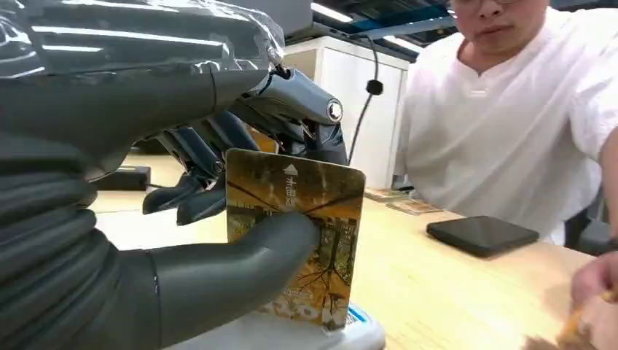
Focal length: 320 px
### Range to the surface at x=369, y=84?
Approximately 52.3cm.

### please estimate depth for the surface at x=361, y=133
55.7cm, roughly.

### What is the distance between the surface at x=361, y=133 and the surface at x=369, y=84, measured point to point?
Estimated: 8.4cm.

